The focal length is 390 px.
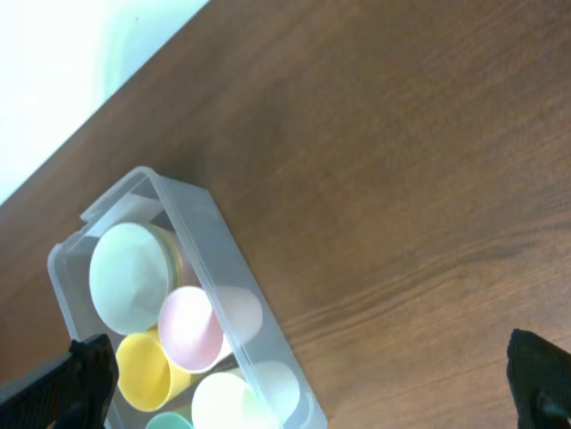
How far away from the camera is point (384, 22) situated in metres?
0.378

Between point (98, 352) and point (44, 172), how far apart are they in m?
0.652

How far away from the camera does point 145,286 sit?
0.435m

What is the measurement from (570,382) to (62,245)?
0.481m

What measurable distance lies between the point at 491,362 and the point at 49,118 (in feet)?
2.032

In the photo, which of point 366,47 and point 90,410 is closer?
point 90,410

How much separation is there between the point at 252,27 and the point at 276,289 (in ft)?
0.992

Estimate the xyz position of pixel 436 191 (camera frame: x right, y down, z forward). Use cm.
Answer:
(13.7, -2.1, 34.7)

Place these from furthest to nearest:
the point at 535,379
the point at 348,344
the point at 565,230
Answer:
1. the point at 348,344
2. the point at 565,230
3. the point at 535,379

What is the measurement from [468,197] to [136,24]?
43.3 cm

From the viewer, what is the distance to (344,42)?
39.8cm

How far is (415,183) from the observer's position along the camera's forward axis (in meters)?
0.356

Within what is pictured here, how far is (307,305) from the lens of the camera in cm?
40.2

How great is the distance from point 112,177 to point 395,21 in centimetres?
42.0

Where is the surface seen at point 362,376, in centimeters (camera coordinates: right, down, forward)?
(7.5, 15.5, 37.0)

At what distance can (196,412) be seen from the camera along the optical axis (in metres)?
0.350

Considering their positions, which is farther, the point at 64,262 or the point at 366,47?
the point at 64,262

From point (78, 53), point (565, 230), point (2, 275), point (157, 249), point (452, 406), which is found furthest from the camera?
point (2, 275)

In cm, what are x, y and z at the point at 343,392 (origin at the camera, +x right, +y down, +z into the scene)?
(5.8, 17.4, 37.9)

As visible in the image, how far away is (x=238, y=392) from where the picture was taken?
1.103 ft

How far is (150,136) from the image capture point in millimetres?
526

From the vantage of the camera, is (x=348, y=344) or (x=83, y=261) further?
(x=83, y=261)

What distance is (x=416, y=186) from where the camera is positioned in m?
0.355
